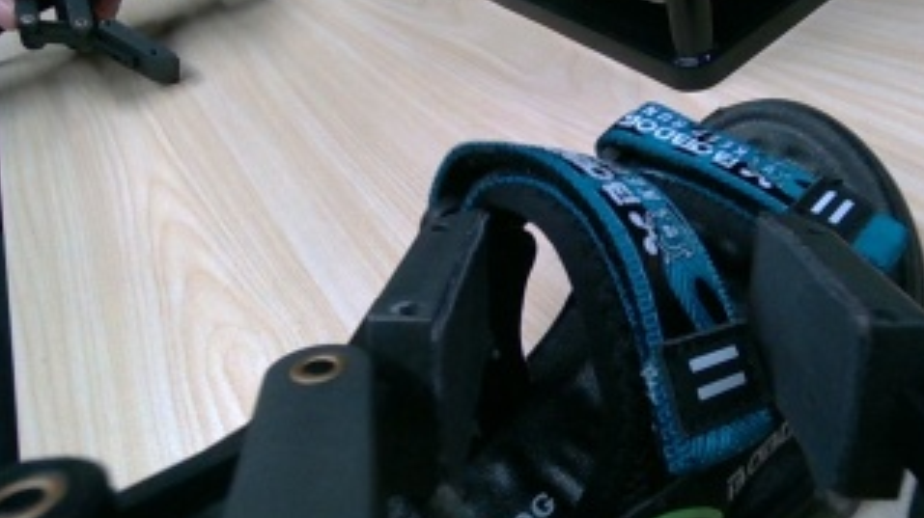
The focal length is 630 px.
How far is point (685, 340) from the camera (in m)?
0.090
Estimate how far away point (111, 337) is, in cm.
23.8
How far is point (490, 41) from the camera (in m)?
0.307
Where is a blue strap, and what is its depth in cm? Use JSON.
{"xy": [702, 371], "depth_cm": 9.0}
